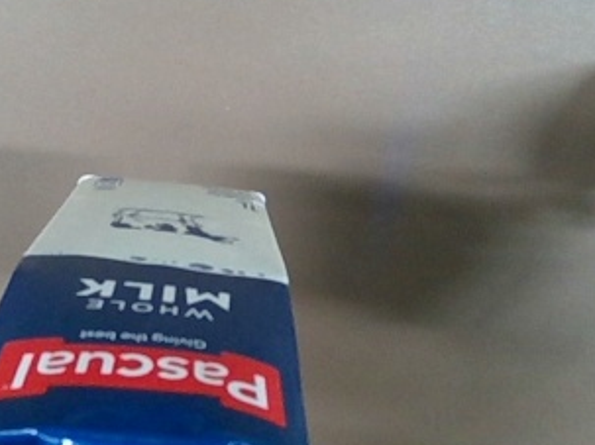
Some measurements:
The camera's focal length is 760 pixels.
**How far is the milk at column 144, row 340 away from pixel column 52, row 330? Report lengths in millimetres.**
~19 mm

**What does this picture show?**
It shows a carton of Pascual whole milk against a plain greyish-brown surface.

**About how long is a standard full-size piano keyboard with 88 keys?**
It is about 1.2 metres long.

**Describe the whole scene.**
A blue and white Pascual whole milk carton with a red brand label and a drawing of a cow is at the lower left. The rest of the view is a plain, blurry greyish-brown surface with soft dark shadows across it.

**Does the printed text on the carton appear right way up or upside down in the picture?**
The printed text appears upside down.

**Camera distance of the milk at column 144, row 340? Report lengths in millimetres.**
The milk at column 144, row 340 sits about 151 mm away.

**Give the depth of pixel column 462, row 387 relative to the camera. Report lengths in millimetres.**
Around 538 mm.

